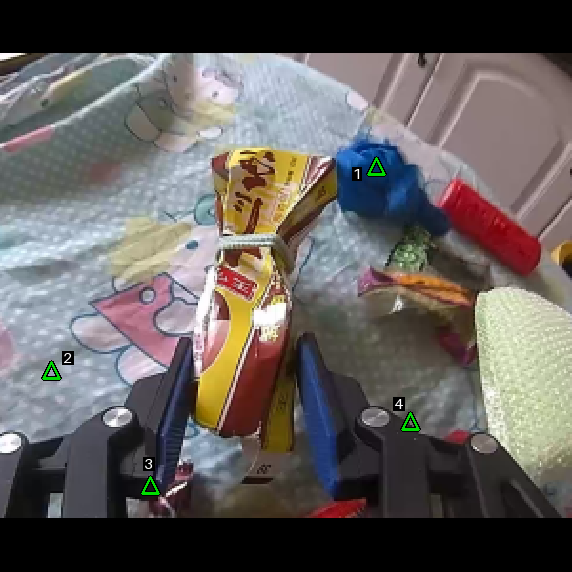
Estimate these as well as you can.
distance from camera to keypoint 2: 5 inches.
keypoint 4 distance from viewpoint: 6 inches.
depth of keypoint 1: 8 inches.
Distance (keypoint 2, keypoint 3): 3 inches.
